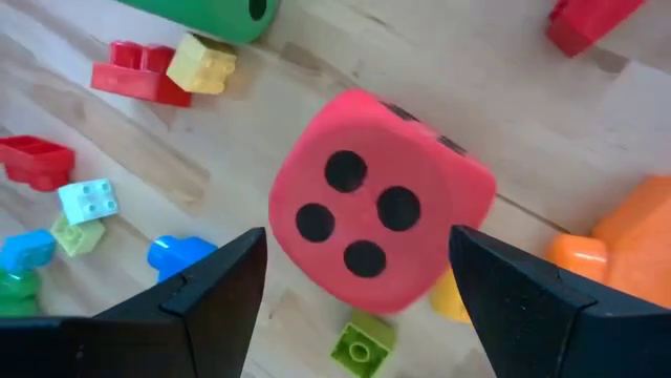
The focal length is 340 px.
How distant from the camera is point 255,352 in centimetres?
27.2

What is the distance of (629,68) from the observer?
0.528ft

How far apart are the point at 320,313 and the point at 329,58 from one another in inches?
6.84

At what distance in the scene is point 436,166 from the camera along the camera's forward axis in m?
0.124

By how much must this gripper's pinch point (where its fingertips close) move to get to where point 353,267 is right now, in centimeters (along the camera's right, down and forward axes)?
(-0.2, 1.4, 3.1)

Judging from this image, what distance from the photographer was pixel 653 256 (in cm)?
14.4

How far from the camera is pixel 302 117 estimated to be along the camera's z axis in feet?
0.739

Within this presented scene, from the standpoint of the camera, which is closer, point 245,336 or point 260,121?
point 245,336

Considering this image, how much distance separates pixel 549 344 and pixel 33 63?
429 millimetres

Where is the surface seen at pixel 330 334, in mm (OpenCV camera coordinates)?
(-2, 106, 244)

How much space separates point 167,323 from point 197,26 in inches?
6.73

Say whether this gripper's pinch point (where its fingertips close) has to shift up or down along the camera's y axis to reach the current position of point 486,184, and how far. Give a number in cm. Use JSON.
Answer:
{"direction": "up", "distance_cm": 1.9}

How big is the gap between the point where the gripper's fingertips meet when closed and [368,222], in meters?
0.027

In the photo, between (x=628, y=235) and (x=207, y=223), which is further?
(x=207, y=223)

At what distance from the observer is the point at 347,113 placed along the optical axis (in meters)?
0.135

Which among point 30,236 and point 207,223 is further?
point 30,236

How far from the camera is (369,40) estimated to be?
202 mm

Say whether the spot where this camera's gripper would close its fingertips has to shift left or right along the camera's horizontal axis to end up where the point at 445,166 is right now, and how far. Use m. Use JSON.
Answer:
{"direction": "right", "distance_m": 0.030}

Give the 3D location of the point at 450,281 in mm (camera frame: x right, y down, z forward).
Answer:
(64, 53, 189)

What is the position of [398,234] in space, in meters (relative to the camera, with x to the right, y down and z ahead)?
(0.025, 0.018, 0.132)

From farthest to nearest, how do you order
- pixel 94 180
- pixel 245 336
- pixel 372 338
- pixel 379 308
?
1. pixel 94 180
2. pixel 372 338
3. pixel 379 308
4. pixel 245 336

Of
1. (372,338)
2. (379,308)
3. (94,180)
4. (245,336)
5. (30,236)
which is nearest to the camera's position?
(245,336)

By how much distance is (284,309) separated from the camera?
0.836ft

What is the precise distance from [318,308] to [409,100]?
6.10 inches

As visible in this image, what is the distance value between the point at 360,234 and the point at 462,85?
0.109 meters

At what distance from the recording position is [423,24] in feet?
0.624

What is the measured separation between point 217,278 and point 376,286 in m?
0.082
